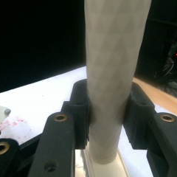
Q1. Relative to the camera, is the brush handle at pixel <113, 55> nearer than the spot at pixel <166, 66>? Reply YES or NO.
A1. YES

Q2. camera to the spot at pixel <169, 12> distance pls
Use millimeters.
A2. ~1416 millimeters

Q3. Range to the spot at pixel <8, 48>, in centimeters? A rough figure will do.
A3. ~72 centimeters

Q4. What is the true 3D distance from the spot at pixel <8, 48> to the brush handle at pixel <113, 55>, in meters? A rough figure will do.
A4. ~0.77 meters

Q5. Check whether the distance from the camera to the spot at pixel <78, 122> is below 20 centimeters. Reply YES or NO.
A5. YES

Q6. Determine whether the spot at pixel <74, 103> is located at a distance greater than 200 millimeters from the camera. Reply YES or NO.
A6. NO

